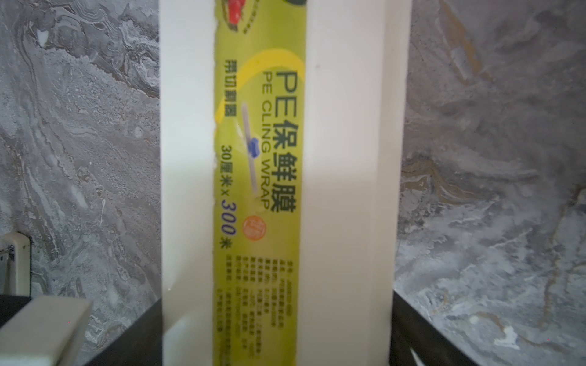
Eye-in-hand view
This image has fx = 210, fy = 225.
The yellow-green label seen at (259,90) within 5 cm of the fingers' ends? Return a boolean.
false

